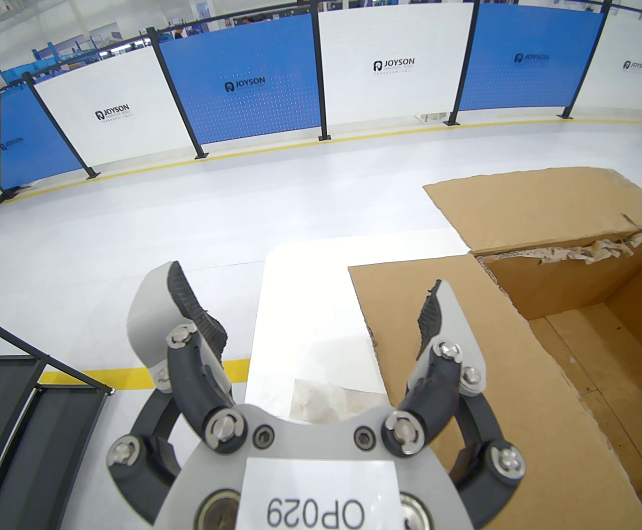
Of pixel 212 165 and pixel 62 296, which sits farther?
pixel 212 165

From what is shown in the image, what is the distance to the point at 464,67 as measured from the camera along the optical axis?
2222 mm

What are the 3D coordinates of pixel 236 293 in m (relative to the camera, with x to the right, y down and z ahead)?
(-0.391, 0.117, 1.268)

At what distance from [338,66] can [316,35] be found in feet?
1.04

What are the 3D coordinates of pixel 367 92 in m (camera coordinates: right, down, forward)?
(0.573, -1.807, 2.359)

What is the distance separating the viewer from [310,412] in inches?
11.64

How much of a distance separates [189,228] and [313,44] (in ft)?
6.56

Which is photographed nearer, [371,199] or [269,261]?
[269,261]

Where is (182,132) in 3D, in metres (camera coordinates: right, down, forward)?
(-1.391, -1.494, 2.519)

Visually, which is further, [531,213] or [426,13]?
[426,13]

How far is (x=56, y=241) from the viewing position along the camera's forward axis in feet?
5.91

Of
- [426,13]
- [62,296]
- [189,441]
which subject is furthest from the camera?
[426,13]

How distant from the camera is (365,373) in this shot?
1.057 ft

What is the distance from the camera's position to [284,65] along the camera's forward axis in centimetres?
217.9

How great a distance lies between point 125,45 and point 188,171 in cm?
122.3

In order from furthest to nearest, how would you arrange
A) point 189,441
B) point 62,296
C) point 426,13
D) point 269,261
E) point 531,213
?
point 426,13, point 62,296, point 189,441, point 269,261, point 531,213

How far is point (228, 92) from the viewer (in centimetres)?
229.9

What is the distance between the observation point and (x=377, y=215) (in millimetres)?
1619

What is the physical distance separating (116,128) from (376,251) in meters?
3.31

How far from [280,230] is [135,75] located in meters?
2.25

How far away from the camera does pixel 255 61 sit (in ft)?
7.04

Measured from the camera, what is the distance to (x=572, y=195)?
0.27 m

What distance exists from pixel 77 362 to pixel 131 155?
2517 mm
